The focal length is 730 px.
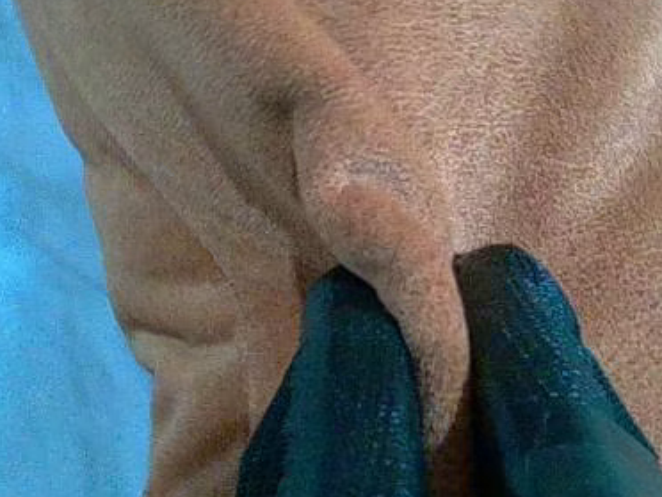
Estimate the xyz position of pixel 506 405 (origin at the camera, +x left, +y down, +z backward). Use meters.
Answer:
(-0.016, 0.014, -0.064)

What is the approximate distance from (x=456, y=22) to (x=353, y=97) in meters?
0.028

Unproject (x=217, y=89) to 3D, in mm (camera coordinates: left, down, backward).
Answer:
(14, -20, -89)

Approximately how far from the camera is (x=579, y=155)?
105 mm

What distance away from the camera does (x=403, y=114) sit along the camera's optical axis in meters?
0.094

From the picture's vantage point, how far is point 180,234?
12.2 cm

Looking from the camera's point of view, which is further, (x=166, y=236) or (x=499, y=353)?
(x=166, y=236)

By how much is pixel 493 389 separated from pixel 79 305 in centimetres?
14.1

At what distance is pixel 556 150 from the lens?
10.4 cm

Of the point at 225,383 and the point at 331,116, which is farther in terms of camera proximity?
the point at 225,383

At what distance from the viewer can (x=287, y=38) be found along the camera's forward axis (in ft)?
0.276

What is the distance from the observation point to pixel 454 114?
0.319ft

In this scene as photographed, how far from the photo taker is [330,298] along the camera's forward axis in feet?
0.249

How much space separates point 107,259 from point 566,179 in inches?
3.73

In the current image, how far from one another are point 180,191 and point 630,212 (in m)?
0.067

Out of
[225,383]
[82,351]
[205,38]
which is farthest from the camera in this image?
[82,351]

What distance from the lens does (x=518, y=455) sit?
6.0cm
